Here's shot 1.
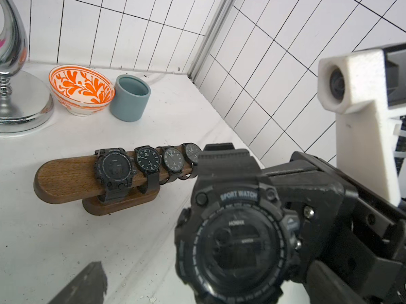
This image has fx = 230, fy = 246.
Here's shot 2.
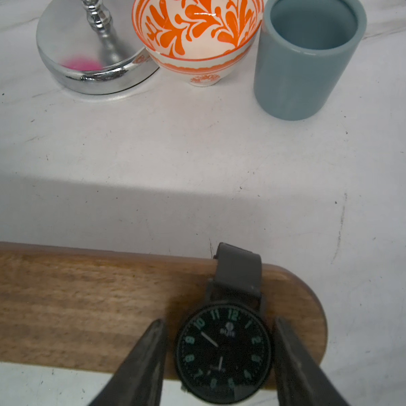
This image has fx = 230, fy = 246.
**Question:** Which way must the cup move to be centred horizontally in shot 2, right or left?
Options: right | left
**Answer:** left

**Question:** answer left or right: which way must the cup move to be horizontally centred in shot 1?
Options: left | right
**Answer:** right

